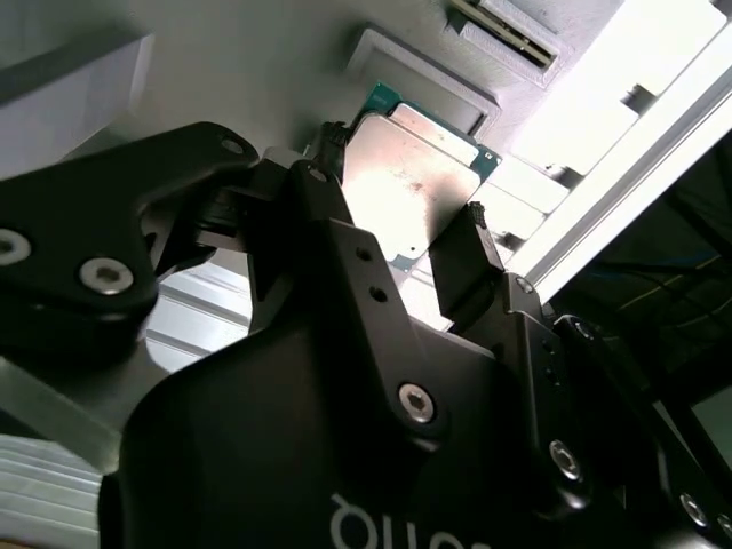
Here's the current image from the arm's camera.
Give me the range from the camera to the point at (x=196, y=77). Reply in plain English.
17.3 cm from the camera.

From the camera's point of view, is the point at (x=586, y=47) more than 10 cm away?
yes

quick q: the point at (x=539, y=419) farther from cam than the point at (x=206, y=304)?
no

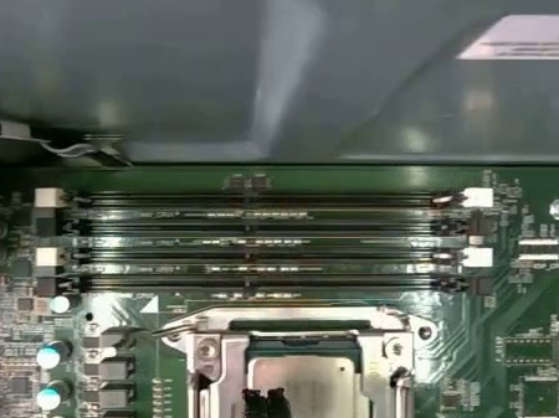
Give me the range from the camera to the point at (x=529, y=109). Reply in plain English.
12.5 cm from the camera.

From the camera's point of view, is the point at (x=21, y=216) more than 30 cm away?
no

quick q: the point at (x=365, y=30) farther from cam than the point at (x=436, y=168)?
no

